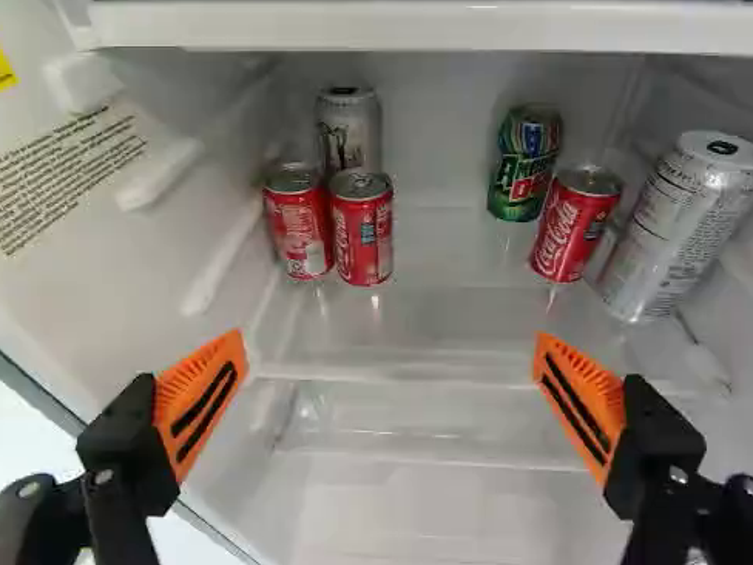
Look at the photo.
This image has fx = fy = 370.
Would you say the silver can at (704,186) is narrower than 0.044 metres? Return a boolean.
False
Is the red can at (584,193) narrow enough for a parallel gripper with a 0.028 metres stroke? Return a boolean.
False
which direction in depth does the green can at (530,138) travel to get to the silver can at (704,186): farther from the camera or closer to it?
Closer
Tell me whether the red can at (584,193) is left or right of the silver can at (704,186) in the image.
Left
